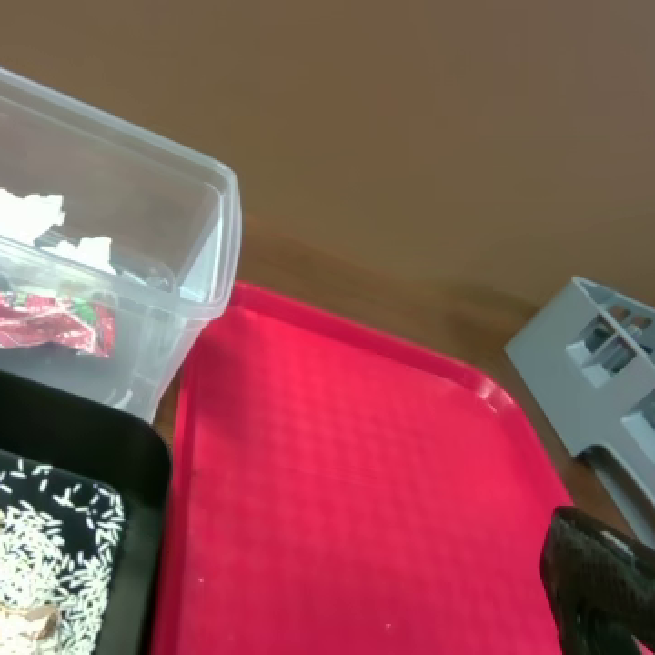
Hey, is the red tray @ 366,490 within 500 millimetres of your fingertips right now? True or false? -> True
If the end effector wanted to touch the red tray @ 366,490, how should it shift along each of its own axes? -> 66 millimetres to the right, then 178 millimetres down, then 213 millimetres forward
